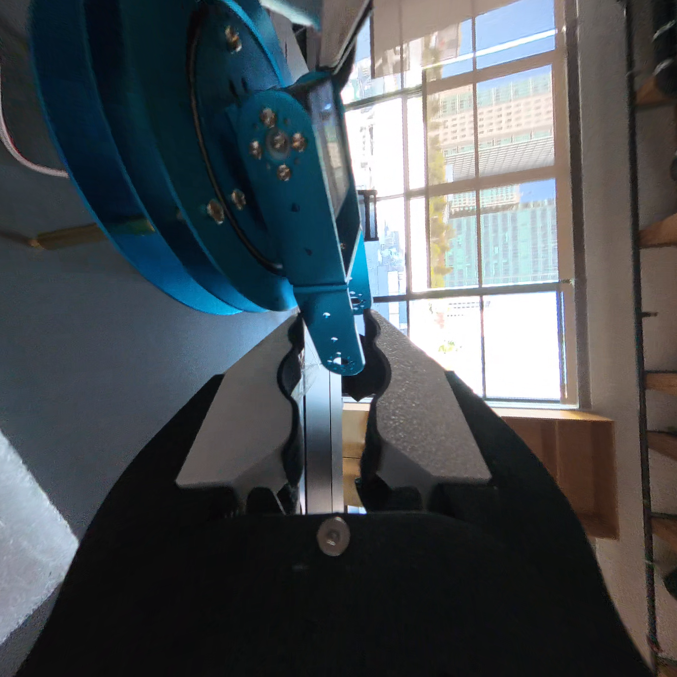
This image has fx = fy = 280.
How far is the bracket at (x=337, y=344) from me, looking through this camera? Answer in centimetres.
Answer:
13.1 cm
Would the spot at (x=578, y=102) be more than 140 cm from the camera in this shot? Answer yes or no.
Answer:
yes
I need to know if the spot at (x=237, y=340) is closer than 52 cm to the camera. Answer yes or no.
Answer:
yes
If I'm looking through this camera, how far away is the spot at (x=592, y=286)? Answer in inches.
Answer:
103.9 in
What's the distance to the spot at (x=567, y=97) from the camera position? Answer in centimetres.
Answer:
286.5 cm
